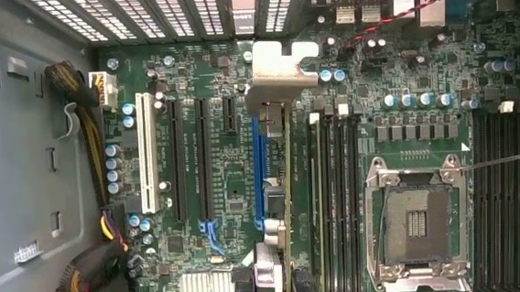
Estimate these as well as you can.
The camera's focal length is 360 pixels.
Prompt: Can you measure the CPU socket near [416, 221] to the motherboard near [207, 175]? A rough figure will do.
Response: 16 centimeters.

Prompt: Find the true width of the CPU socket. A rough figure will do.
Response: 8 centimeters.

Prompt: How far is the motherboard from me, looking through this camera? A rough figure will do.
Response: 26 centimeters.

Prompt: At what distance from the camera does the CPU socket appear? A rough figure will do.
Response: 27 centimeters.

